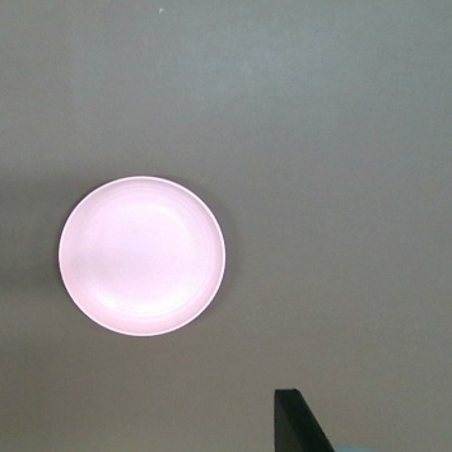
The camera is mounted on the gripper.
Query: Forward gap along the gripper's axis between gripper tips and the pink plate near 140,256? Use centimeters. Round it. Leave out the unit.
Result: 44
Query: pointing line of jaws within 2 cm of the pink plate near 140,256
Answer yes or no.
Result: No
